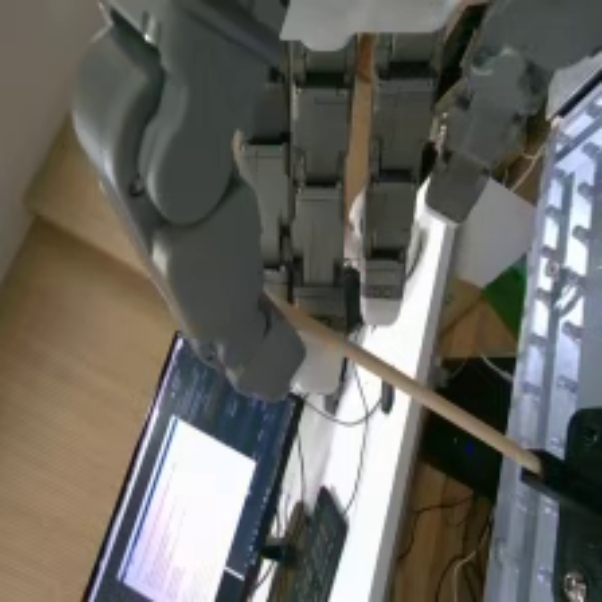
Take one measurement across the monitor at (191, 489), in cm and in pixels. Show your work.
True size: about 32.6 cm
Edges: (129, 467), (271, 517)
Apparent size = sqrt((271 - 129)^2 + (517 - 467)^2) = 151 px
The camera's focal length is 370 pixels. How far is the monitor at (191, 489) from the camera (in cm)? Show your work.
Distance = focal length * true size / apparent size = 370 * 32.6 / 151 = 79.9 cm
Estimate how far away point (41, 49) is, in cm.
206.0
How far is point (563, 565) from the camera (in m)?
0.165
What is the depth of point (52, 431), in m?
2.277
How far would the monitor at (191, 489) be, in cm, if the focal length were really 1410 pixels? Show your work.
Distance = focal length * true size / apparent size = 1410 * 32.6 / 151 = 304.4 cm
